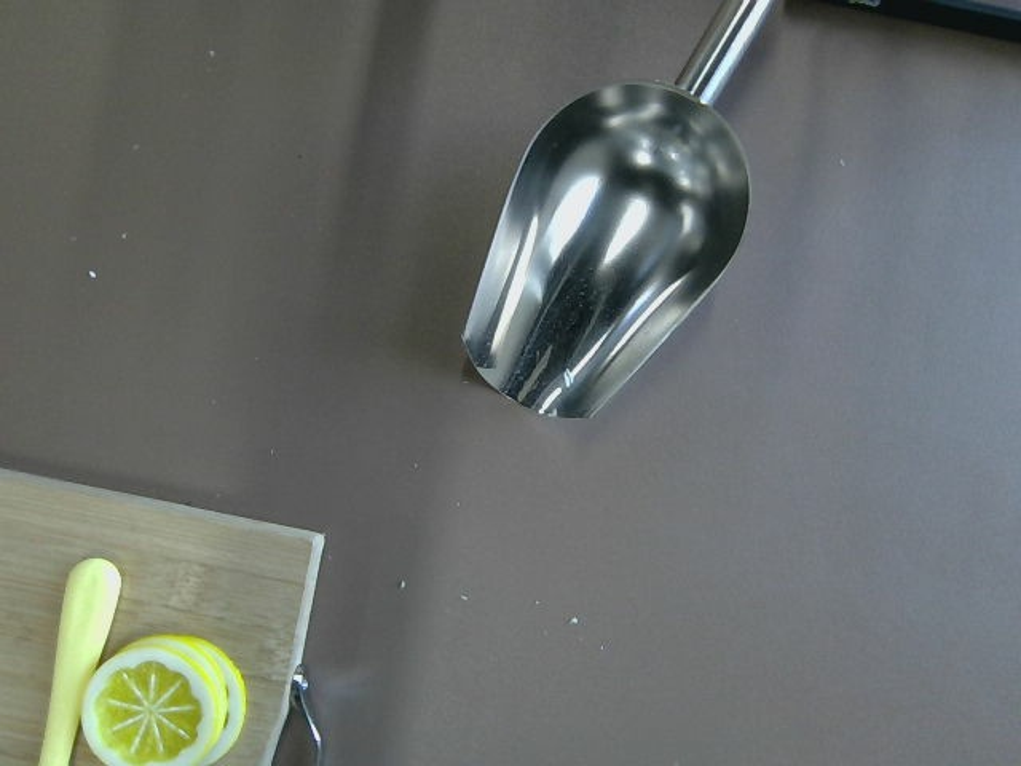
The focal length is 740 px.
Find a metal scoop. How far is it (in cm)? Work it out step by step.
Location: (622, 219)
Opposite edges: (524, 159), (740, 237)
Apparent span = √((740 - 524)² + (237 - 159)²) = 230 px
Actual span ≈ 9.5 cm
Depth = focal length × actual span / apparent span = 740 × 9.5 / 230 = 30.6 cm
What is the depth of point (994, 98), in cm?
34.3
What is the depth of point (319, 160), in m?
0.35
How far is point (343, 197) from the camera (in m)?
0.35
